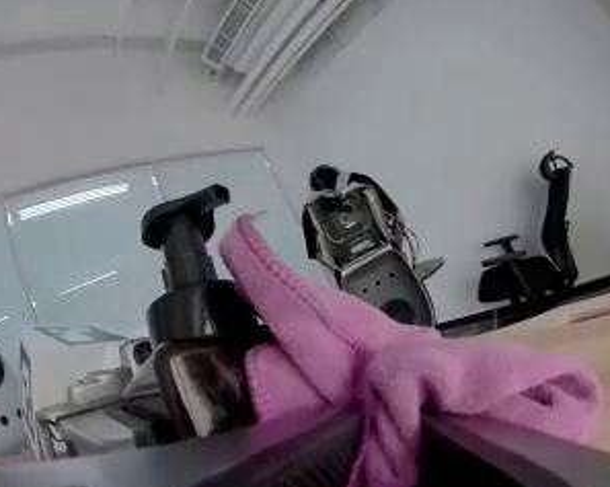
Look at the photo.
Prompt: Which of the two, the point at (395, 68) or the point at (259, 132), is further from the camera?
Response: Of the point at (395, 68) and the point at (259, 132), the one farther from the camera is the point at (259, 132).

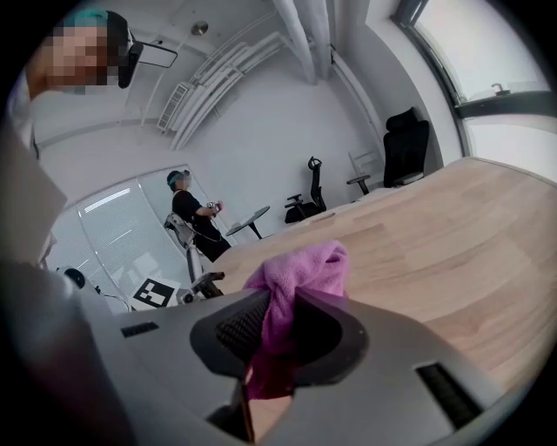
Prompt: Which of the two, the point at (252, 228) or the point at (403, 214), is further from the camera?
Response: Of the point at (252, 228) and the point at (403, 214), the one farther from the camera is the point at (252, 228).

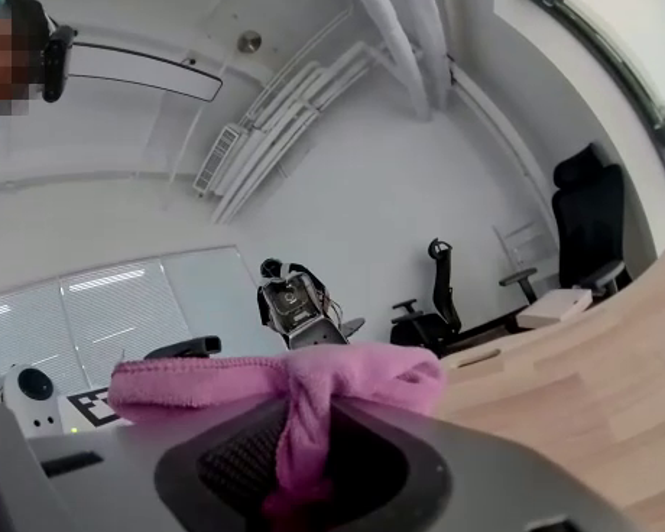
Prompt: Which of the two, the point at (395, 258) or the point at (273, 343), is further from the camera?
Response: Of the point at (395, 258) and the point at (273, 343), the one farther from the camera is the point at (273, 343).

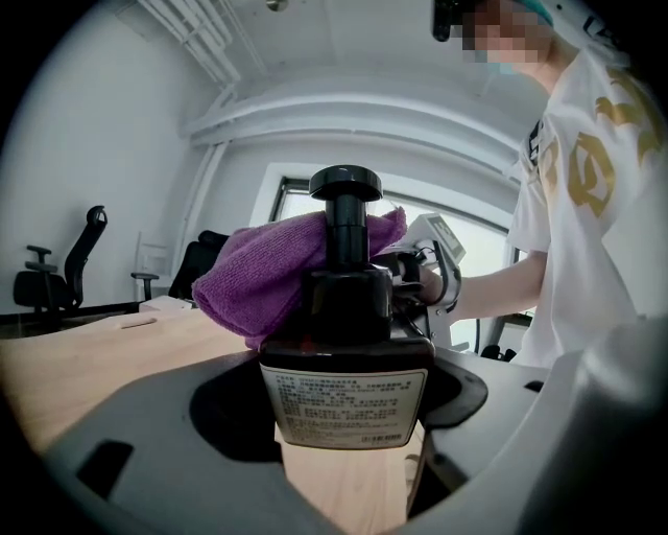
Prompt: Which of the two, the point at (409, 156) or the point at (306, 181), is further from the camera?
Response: Of the point at (409, 156) and the point at (306, 181), the one farther from the camera is the point at (306, 181).

